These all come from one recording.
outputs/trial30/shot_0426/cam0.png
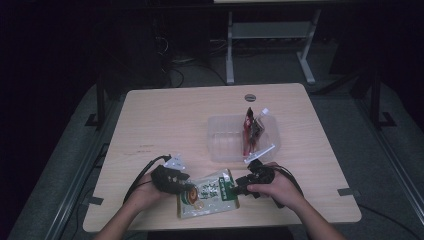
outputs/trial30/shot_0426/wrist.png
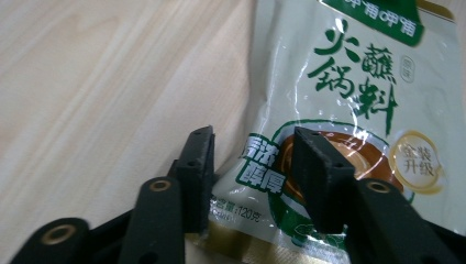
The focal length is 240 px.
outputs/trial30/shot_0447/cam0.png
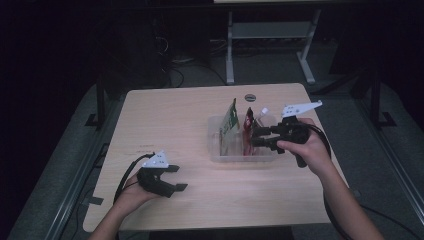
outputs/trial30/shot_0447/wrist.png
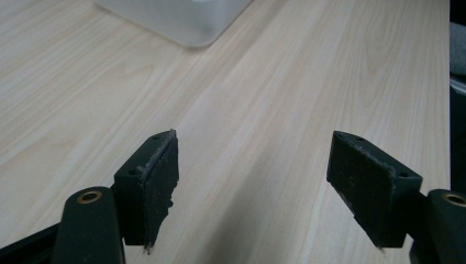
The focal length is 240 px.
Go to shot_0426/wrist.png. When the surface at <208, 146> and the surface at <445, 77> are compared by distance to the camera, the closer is the surface at <208, 146>.
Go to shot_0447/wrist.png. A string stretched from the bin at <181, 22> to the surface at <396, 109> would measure 186 millimeters.
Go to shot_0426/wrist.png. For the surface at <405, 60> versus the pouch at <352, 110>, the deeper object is the surface at <405, 60>.
